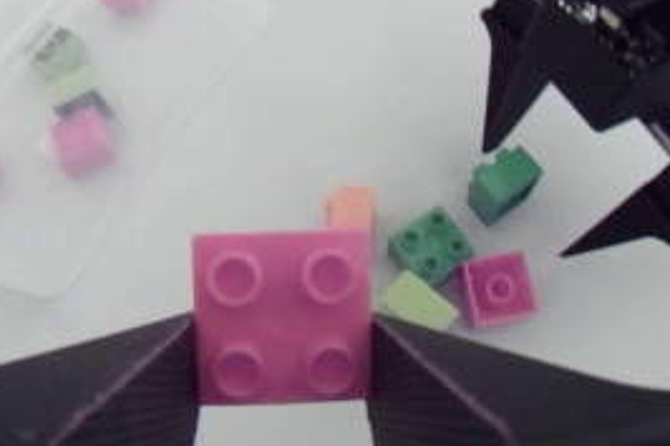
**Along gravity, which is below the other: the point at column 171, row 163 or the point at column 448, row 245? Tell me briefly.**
The point at column 171, row 163 is lower.

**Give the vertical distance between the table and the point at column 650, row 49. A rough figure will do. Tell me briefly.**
Its height is 16 cm.

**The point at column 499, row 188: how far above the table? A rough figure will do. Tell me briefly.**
It's 3 cm up.

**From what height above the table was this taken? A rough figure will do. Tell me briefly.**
It's 28 cm up.

